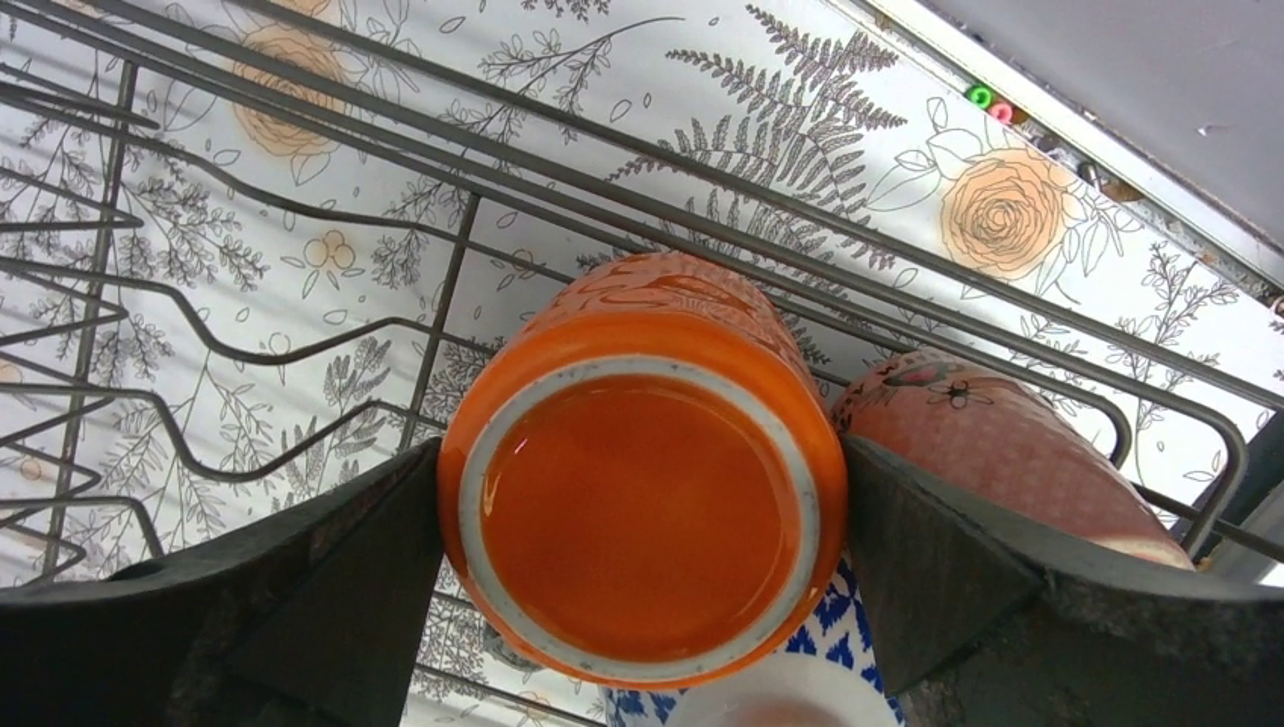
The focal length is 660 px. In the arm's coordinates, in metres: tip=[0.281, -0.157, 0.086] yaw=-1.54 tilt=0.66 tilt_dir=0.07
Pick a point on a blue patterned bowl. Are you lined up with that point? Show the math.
Blue patterned bowl: pixel (813, 685)
Spot straight below the gripper: (644, 451)
Offset right in the image: about 0.044 m
Offset up in the image: about -0.072 m
Image right, in the arm's axes = (cos(yaw), sin(yaw)) = (cos(-1.54), sin(-1.54)) = (0.031, -1.000)
Image up, in the arm's axes = (-sin(yaw), cos(yaw)) = (1.000, 0.031)
Move = offset right * image right + offset up * image up = 0.044 * (0.031, -1.000) + (-0.072) * (1.000, 0.031) = (-0.071, -0.046) m
Target = tip + move = (0.281, -0.157) + (-0.071, -0.046) = (0.210, -0.203) m
Length of the move = sqrt((-0.071)^2 + (-0.046)^2) = 0.085 m
Lined up (within 0.02 m)? 0.085 >= 0.02, so no
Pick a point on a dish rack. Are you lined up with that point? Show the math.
Dish rack: pixel (586, 205)
Spot straight below the gripper: (644, 451)
Offset right in the image: about -0.023 m
Offset up in the image: about 0.057 m
Image right, in the arm's axes = (cos(yaw), sin(yaw)) = (cos(-1.54), sin(-1.54)) = (0.031, -1.000)
Image up, in the arm's axes = (-sin(yaw), cos(yaw)) = (1.000, 0.031)
Move = offset right * image right + offset up * image up = -0.023 * (0.031, -1.000) + 0.057 * (1.000, 0.031) = (0.056, 0.025) m
Target = tip + move = (0.281, -0.157) + (0.056, 0.025) = (0.337, -0.132) m
Length of the move = sqrt(0.056^2 + 0.025^2) = 0.061 m
Lined up (within 0.02 m)? 0.061 >= 0.02, so no
